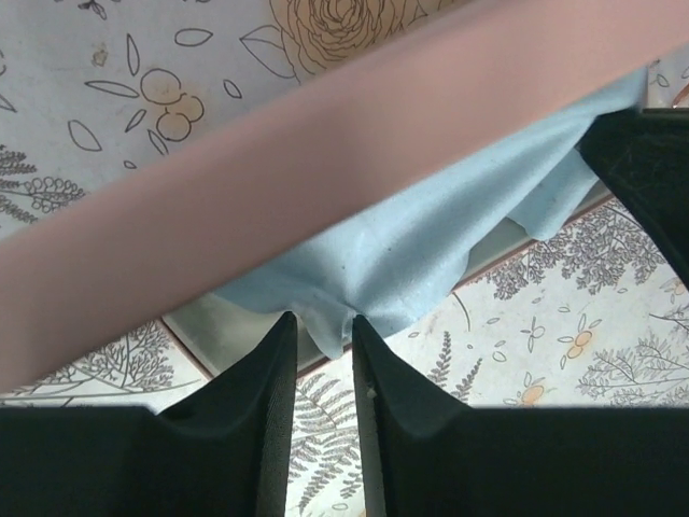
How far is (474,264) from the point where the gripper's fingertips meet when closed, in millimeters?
56

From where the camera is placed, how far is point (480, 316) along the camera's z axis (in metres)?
0.192

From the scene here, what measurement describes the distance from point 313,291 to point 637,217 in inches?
3.61

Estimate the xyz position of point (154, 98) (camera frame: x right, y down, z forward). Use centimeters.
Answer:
(-4.7, -4.0, 11.4)

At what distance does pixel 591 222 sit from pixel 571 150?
0.233 ft

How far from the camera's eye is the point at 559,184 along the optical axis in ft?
0.449

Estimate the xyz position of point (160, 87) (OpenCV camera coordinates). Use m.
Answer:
(-0.046, -0.042, 0.113)

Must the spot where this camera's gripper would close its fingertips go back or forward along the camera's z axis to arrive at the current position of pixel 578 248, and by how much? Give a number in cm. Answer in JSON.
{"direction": "forward", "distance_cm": 4.4}

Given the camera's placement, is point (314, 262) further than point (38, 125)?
Yes

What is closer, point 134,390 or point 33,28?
point 33,28

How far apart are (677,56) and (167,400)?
214 millimetres

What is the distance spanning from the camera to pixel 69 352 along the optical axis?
48 millimetres

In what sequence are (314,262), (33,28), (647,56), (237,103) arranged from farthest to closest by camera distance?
(314,262) > (237,103) > (33,28) > (647,56)

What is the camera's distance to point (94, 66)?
106 mm

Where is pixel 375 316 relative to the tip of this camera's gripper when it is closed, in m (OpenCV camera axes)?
(0.016, -0.002, 0.003)

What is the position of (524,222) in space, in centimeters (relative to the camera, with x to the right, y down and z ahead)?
(5.8, -1.2, 15.0)

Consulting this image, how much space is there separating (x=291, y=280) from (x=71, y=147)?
0.067m

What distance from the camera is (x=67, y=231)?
4.5 cm

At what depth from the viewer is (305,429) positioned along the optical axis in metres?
0.189

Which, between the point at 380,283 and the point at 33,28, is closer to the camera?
the point at 33,28

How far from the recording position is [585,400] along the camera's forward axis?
0.252 m

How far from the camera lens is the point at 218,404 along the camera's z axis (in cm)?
7.7

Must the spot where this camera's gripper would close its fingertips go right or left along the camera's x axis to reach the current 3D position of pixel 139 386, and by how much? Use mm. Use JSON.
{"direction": "left", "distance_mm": 62}

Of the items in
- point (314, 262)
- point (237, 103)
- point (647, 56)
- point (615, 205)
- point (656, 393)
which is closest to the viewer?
point (647, 56)

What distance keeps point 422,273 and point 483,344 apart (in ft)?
0.241

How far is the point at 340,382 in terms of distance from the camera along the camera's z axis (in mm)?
183
